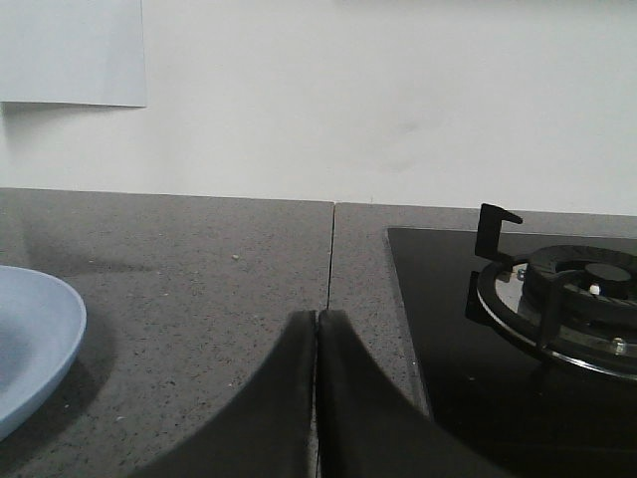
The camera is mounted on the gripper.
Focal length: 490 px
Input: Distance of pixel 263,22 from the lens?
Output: Around 56.7 centimeters
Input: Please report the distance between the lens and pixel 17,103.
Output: Around 60.9 centimeters
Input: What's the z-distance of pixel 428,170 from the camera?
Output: Around 61.7 centimeters
